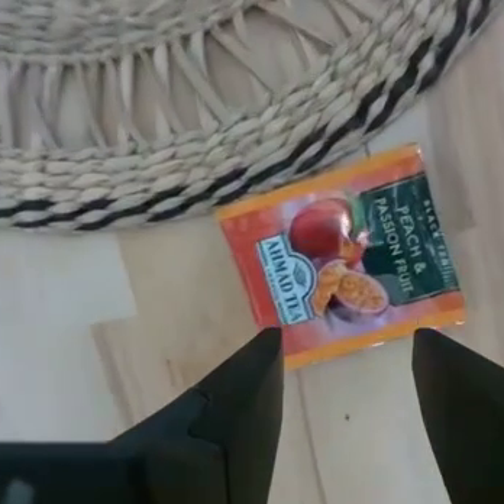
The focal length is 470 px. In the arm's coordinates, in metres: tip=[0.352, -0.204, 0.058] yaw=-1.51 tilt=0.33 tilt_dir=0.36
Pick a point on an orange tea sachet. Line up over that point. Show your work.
Orange tea sachet: pixel (336, 239)
Spot straight below the gripper: (350, 306)
Gap right in the picture ≈ -0.006 m
Gap up in the picture ≈ 0.024 m
Picture right, in the arm's axes = (cos(yaw), sin(yaw)) = (cos(-1.51), sin(-1.51)) = (0.061, -0.998)
Picture up, in the arm's axes = (-sin(yaw), cos(yaw)) = (0.998, 0.061)
Move = gap right × picture right + gap up × picture up = -0.006 × (0.061, -0.998) + 0.024 × (0.998, 0.061) = (0.024, 0.007) m
New position = tip + move = (0.352, -0.204) + (0.024, 0.007) = (0.376, -0.197) m
Distance to move = √(0.024² + 0.007²) = 0.025 m
Lined up to begin with (within 0.02 m)? 0.025 ≥ 0.02, so no
